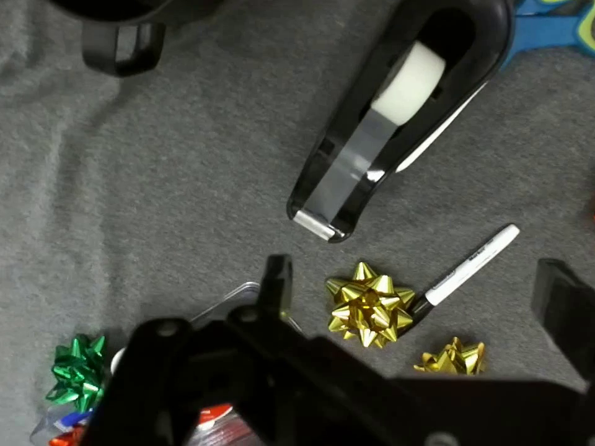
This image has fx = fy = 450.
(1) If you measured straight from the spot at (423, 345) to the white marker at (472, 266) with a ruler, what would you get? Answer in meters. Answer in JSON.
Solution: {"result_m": 0.087}
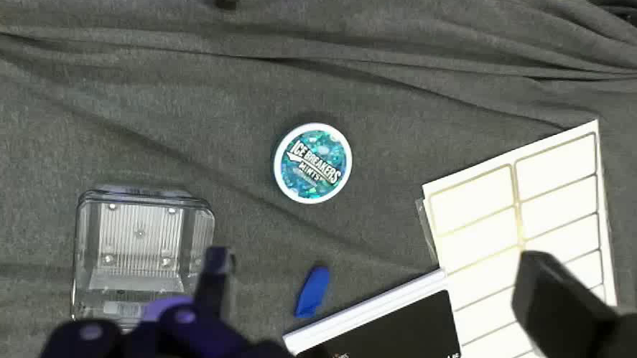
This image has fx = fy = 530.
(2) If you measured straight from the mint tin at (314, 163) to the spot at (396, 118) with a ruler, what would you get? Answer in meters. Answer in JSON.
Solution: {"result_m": 0.097}
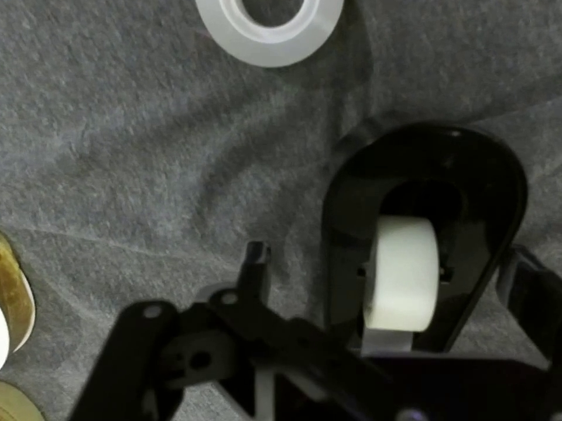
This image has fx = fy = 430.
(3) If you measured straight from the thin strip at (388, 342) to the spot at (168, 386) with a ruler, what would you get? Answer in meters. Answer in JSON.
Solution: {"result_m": 0.084}
